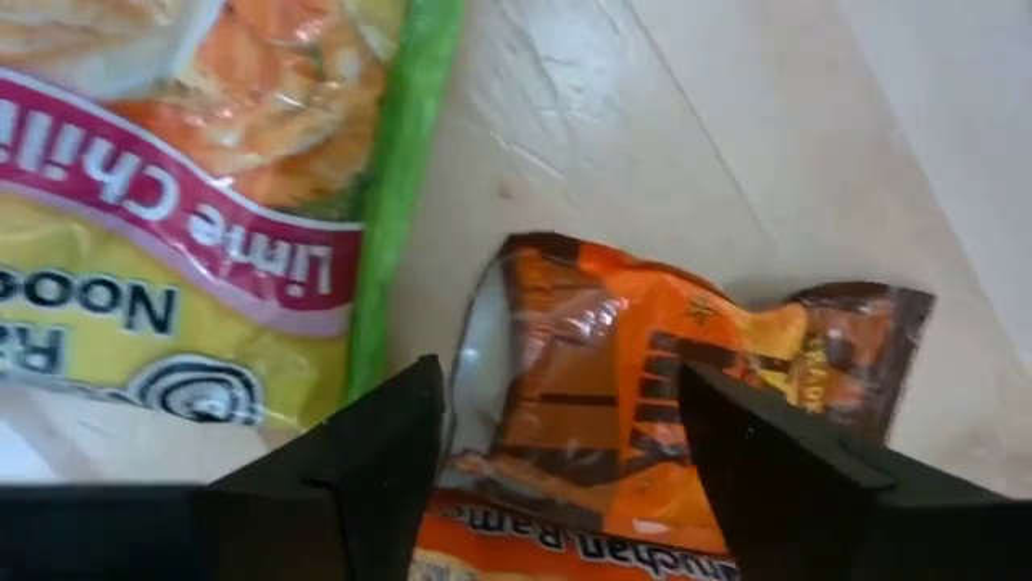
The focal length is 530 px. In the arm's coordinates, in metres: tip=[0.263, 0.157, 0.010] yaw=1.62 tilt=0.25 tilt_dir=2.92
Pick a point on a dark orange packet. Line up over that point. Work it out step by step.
Dark orange packet: pixel (486, 543)
Going straight down, the gripper lands at: (567, 383)
Offset right in the image ≈ -0.017 m
Offset up in the image ≈ -0.036 m
Image right, in the arm's axes = (cos(yaw), sin(yaw)) = (cos(1.62), sin(1.62)) = (-0.049, 0.999)
Image up, in the arm's axes = (-sin(yaw), cos(yaw)) = (-0.999, -0.049)
Move = offset right * image right + offset up * image up = -0.017 * (-0.049, 0.999) + (-0.036) * (-0.999, -0.049) = (0.037, -0.015) m
Target = tip + move = (0.263, 0.157) + (0.037, -0.015) = (0.300, 0.142) m
Distance to move = sqrt(0.037^2 + (-0.015)^2) = 0.040 m
Lined up before moving (within 0.02 m)? 0.040 >= 0.02, so no
